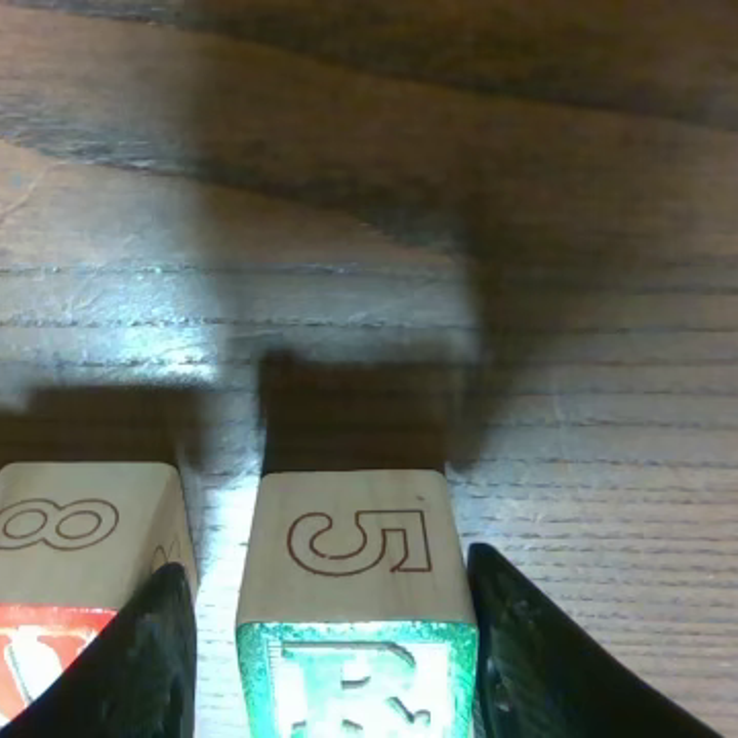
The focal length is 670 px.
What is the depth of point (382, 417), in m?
0.102
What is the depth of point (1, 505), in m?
0.100
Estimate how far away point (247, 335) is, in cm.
9.6
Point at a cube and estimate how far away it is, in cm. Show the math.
Position in the image: (353, 597)
Opposite edges: (240, 605), (470, 602)
Size in pixels = sqrt((470 - 240)**2 + (605 - 602)**2) = 230 px
Real size ~ 2.9 cm
Distance from the camera = focal length * real size / size in pixels = 670 * 2.9 / 230 = 8.4 cm
